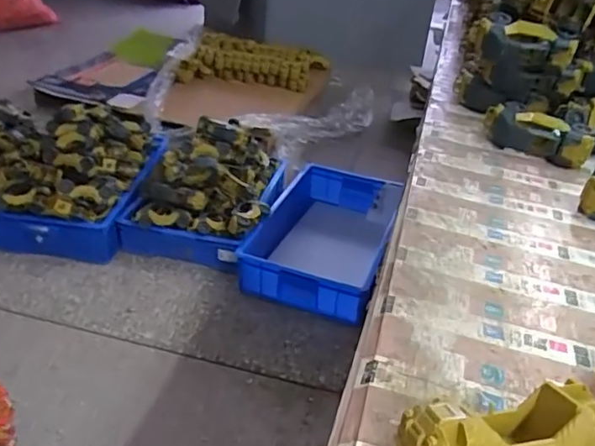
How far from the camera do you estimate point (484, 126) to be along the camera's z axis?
39.31 inches

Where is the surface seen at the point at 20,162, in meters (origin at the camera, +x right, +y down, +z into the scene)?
(-0.837, -0.181, 1.749)

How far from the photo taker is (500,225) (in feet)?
2.402

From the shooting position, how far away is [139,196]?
182.3 centimetres

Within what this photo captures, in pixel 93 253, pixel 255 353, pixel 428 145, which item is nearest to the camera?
pixel 428 145

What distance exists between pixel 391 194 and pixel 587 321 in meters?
1.470

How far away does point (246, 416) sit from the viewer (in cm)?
129.5

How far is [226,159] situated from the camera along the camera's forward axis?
6.186 ft

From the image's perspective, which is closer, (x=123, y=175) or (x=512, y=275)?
(x=512, y=275)

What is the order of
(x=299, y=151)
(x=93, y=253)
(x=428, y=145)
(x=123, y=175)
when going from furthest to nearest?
(x=299, y=151) > (x=123, y=175) > (x=93, y=253) > (x=428, y=145)

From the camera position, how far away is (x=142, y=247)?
173.7 cm

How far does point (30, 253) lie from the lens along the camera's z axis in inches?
69.38

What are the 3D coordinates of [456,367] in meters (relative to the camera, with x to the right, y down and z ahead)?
(0.143, 0.130, 0.498)

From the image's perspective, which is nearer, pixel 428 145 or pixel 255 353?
pixel 428 145

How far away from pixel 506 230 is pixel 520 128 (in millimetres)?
285

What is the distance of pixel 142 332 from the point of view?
149.3 cm

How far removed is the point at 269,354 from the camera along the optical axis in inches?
58.23

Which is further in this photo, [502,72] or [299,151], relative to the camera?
[299,151]

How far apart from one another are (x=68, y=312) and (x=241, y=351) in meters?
0.495

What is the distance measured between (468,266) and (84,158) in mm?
1508

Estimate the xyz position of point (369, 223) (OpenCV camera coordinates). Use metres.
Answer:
(0.259, 0.001, 2.021)

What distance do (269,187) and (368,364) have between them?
1.573 metres

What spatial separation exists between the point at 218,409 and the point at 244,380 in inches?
4.17
